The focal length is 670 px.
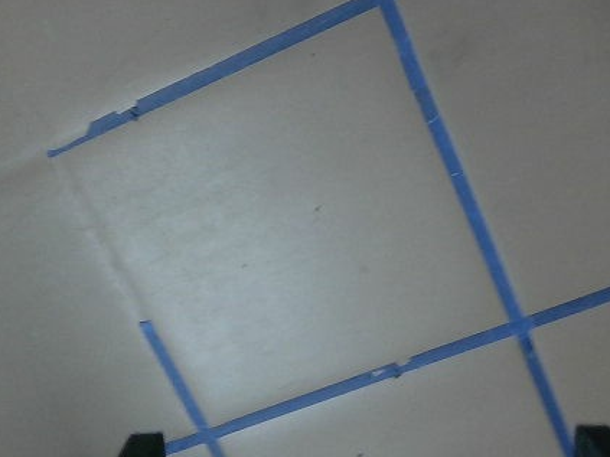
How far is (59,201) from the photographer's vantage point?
471 millimetres

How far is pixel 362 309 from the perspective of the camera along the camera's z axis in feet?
1.54

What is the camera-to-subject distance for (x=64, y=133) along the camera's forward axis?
455 millimetres

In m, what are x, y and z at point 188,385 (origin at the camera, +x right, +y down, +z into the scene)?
(-0.087, 0.116, 0.504)

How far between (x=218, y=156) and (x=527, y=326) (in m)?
0.24

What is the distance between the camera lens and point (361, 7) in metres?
0.41

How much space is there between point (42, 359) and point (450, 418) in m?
0.30

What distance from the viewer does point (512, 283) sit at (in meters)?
0.45

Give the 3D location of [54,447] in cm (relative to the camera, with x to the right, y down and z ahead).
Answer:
(-19.6, 17.2, 53.5)

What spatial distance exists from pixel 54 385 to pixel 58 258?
10.4 centimetres

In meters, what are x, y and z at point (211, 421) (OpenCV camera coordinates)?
(-0.070, 0.145, 0.511)

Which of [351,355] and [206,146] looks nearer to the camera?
[206,146]

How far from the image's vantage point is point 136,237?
47.2cm

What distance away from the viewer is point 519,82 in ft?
1.35

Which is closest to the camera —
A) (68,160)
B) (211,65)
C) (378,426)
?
(211,65)

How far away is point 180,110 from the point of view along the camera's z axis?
0.44 meters

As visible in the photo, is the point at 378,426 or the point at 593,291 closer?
the point at 593,291

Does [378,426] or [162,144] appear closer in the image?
[162,144]

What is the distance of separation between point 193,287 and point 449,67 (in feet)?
0.76

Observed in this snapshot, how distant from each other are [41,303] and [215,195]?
6.24 inches

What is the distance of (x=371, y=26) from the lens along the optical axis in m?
0.41

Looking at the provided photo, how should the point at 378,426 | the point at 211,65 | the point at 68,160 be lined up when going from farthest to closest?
the point at 378,426 > the point at 68,160 > the point at 211,65

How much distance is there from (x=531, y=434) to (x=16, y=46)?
17.50 inches
